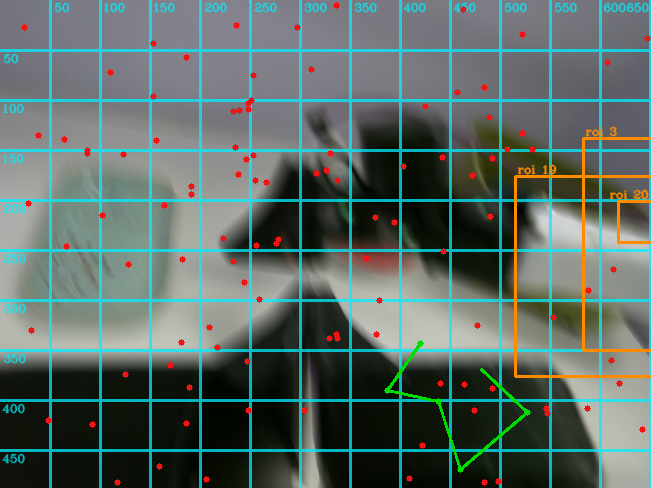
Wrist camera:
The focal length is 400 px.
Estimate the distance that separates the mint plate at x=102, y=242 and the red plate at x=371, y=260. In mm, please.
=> 357 mm.
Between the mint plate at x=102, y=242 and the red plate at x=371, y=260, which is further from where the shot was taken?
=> The red plate.
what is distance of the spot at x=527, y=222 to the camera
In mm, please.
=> 309 mm.
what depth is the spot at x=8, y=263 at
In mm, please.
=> 414 mm.
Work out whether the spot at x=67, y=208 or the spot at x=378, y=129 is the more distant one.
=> The spot at x=67, y=208.
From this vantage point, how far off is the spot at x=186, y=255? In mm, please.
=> 503 mm.
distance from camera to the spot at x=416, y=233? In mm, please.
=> 329 mm.
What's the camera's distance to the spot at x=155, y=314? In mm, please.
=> 438 mm.
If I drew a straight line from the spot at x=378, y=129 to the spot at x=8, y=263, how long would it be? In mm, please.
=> 406 mm.
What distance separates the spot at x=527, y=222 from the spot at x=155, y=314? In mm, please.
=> 382 mm.
